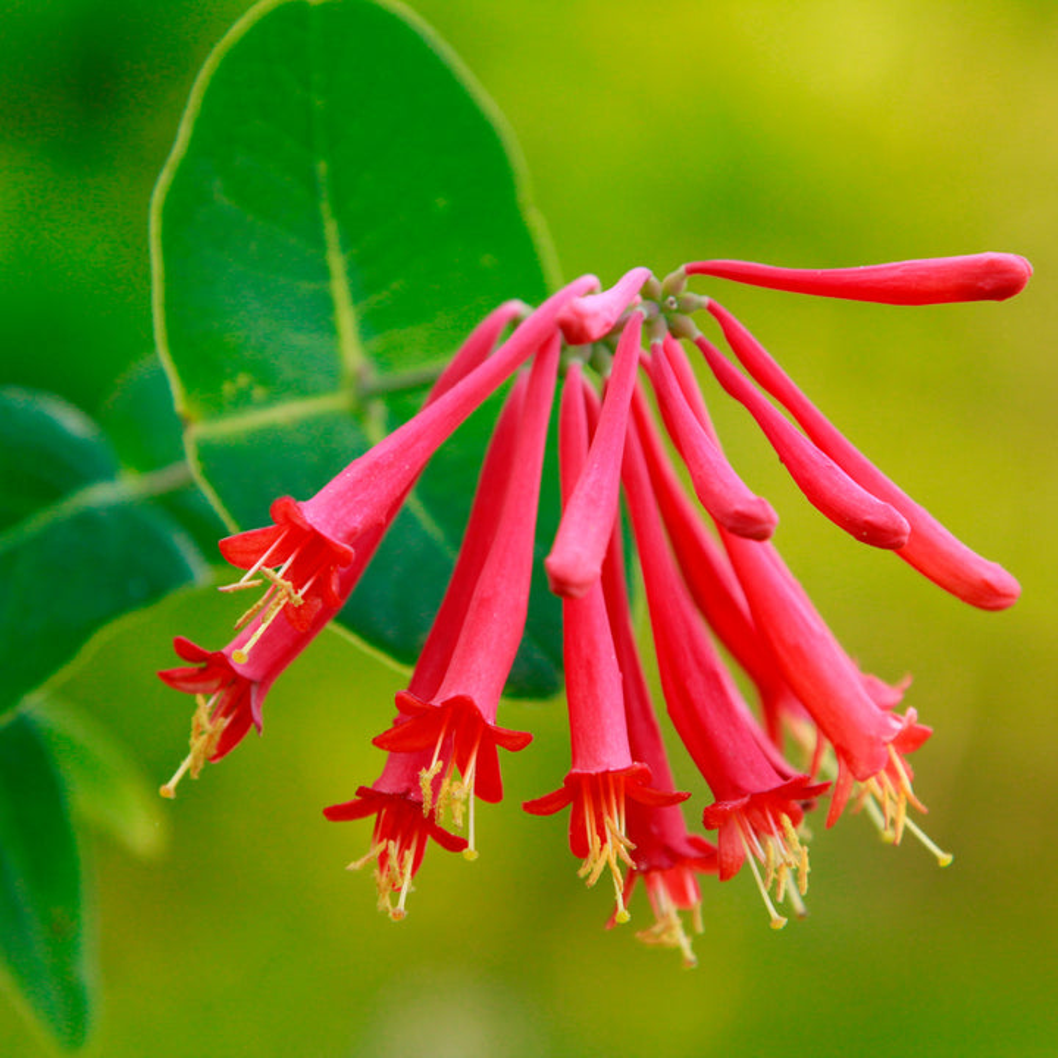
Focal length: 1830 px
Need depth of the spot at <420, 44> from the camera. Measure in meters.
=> It's about 0.244 m away.
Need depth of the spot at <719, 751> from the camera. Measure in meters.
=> It's about 0.206 m away.
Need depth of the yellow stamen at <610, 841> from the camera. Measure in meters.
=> It's about 0.195 m away.
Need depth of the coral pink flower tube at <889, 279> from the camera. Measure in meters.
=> It's about 0.206 m away.
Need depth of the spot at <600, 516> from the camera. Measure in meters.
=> It's about 0.183 m away.
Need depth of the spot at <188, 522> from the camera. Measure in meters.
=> It's about 0.282 m away.
